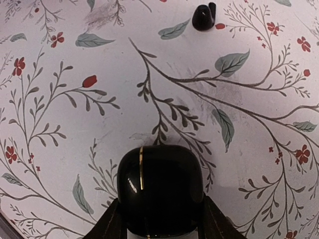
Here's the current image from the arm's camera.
Give me the range from the camera to the point at [160, 74].
[1] 10 cm
[2] 6 cm
1

Give me the range from the camera to the charging case at [160, 189].
[1] 5 cm
[2] 7 cm
[3] 2 cm
[4] 3 cm
2

Give me the range from the camera to the point at [178, 66].
[1] 15 cm
[2] 7 cm
[3] 21 cm
[4] 10 cm
4

Give me the range from the camera to the point at [272, 218].
[1] 19 cm
[2] 4 cm
[3] 2 cm
[4] 9 cm
4

Give me the range from the camera to the point at [218, 70].
[1] 10 cm
[2] 6 cm
1

Give me the range from the camera to the point at [62, 209].
[1] 7 cm
[2] 10 cm
2

Give me the depth of the point at [209, 117].
[1] 10 cm
[2] 6 cm
1

what is distance of the point at [135, 32] to the camera
[1] 11 cm
[2] 45 cm
[3] 22 cm
[4] 5 cm
1

